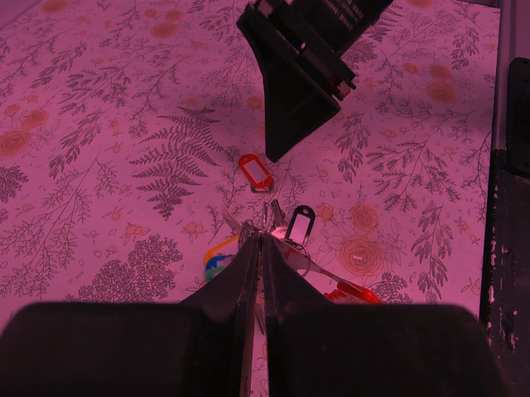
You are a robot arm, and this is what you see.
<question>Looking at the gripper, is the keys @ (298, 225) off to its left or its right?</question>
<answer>right</answer>
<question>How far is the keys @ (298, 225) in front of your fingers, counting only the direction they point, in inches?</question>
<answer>4.0</answer>
